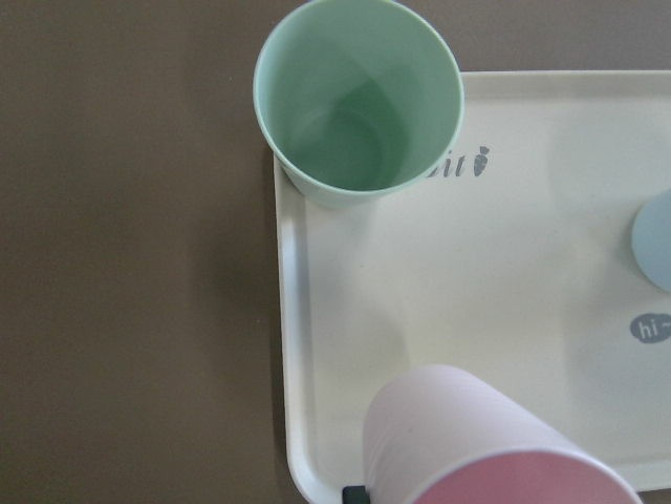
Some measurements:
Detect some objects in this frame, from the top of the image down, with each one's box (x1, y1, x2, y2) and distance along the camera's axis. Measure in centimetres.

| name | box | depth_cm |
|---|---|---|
| green cup | [253, 0, 463, 207] | 25.2 |
| white tray | [276, 71, 671, 504] | 26.5 |

